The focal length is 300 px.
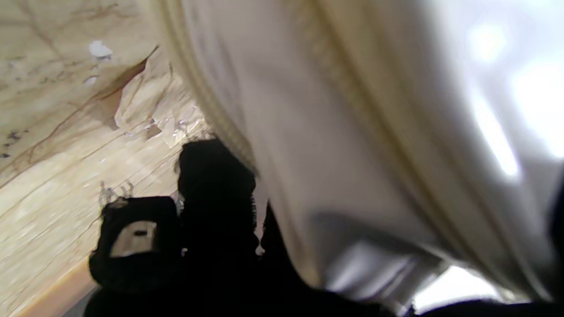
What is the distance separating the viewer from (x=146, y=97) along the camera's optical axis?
16.6cm

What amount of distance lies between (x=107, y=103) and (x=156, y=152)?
0.124 meters

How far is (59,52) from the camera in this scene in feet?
0.311

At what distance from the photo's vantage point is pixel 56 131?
0.414ft

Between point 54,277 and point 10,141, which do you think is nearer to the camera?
point 10,141

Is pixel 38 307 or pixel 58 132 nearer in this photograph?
pixel 58 132

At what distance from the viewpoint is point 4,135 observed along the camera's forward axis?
0.104 m

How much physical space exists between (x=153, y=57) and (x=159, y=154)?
0.146 metres

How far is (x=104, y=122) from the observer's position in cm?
15.2

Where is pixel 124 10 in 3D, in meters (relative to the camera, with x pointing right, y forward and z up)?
(-0.055, 0.103, 0.051)

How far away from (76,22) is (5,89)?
31mm

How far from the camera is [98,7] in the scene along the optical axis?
0.306 feet

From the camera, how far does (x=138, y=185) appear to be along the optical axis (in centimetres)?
29.4

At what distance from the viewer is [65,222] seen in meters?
0.224

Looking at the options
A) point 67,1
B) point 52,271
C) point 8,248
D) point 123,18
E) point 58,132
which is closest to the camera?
point 67,1

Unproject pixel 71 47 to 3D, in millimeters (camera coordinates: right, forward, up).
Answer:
(-70, 98, 37)

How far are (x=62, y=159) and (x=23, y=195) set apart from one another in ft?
0.086

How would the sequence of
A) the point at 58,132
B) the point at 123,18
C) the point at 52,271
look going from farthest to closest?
the point at 52,271
the point at 58,132
the point at 123,18

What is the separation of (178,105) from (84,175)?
0.075 m

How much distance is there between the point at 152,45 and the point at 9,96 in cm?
5.8

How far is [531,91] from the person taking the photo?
0.206 feet

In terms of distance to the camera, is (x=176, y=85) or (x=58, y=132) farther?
(x=176, y=85)

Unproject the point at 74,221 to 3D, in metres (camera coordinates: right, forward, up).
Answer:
(-0.170, 0.236, -0.052)
